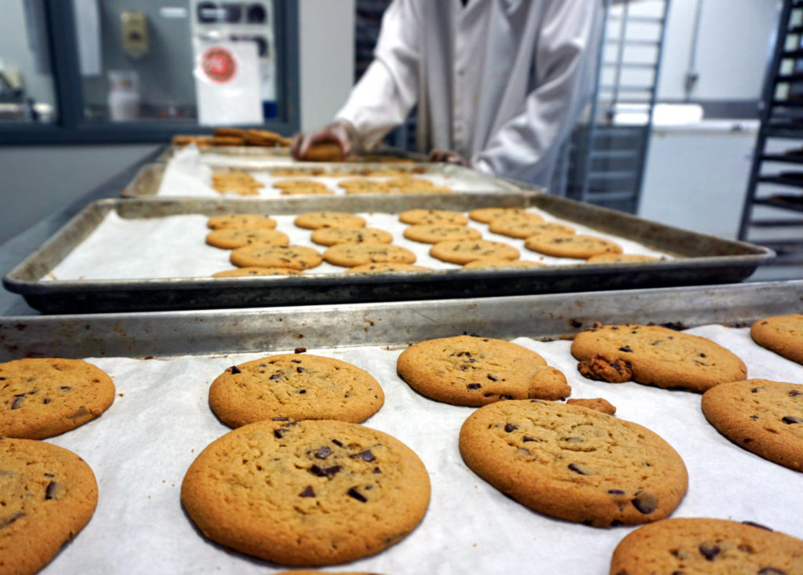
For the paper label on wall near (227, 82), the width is 23.5cm.
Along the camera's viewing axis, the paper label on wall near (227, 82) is 211.7cm out.
